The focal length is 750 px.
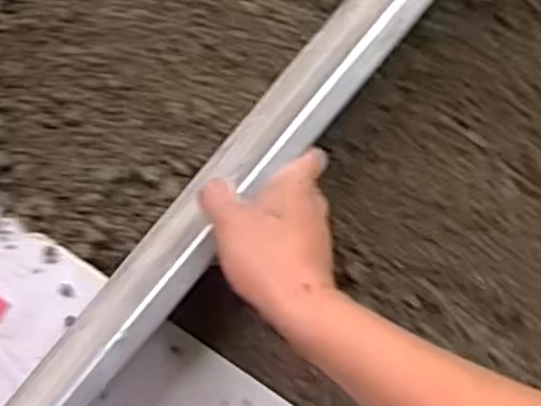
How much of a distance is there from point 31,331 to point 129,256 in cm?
9.9

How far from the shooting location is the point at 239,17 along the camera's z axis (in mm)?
612

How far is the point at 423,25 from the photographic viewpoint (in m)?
0.636

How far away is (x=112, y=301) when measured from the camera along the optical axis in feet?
1.850

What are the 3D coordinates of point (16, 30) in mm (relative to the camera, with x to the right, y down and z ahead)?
(-197, -135, 556)

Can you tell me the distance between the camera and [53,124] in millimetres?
569

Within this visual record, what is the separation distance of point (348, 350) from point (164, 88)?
0.850ft

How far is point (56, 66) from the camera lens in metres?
0.576

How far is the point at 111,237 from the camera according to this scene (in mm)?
593

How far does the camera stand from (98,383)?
1.626 feet

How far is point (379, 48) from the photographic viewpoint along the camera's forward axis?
541 mm

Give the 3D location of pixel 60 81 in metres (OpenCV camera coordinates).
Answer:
(-0.168, -0.097, 0.577)

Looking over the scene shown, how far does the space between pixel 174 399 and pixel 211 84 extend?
255 mm

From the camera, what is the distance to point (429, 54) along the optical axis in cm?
63.8

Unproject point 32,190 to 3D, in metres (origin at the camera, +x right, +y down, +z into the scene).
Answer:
(-0.187, -0.010, 0.563)

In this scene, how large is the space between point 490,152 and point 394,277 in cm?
12.5

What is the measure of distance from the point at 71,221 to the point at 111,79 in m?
0.118

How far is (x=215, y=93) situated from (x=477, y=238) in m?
0.240
